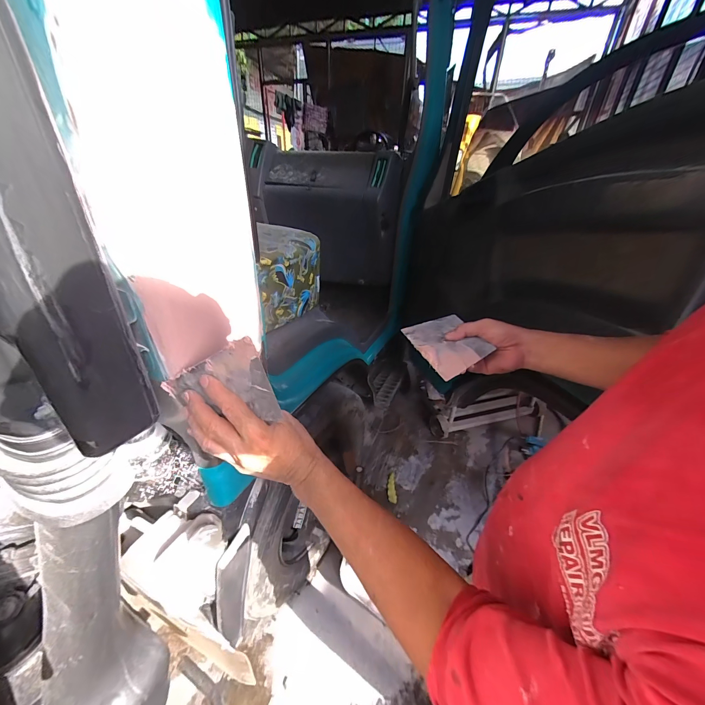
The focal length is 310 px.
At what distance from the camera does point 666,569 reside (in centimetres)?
15.4

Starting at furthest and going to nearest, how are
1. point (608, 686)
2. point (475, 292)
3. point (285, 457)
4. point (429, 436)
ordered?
point (429, 436) → point (475, 292) → point (285, 457) → point (608, 686)

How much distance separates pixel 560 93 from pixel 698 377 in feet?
2.898

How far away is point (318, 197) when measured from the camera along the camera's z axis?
4.481ft

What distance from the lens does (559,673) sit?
18.3 cm

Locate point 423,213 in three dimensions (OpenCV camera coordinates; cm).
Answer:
(30.3, -58.9, 131.4)

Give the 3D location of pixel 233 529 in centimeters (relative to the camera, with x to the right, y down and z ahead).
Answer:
(-25.5, 37.9, 66.3)

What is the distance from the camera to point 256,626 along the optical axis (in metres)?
1.102

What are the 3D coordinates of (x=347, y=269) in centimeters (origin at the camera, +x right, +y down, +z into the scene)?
(-2.5, -40.4, 149.8)

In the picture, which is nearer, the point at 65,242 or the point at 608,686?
the point at 608,686

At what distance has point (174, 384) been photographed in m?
0.370

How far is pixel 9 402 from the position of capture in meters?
0.311

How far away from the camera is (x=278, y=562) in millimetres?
992

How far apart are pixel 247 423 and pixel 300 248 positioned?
0.670m

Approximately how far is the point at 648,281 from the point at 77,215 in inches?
32.68

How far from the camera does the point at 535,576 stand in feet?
1.006

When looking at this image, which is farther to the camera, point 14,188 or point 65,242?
point 65,242

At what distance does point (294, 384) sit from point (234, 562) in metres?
0.386

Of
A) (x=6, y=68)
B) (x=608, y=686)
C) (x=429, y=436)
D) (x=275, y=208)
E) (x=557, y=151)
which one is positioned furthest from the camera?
(x=429, y=436)

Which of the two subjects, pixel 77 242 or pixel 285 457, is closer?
pixel 77 242

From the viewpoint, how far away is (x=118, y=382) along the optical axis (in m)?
0.302

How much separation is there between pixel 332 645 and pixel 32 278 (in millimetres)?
1381

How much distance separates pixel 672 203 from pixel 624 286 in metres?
0.150
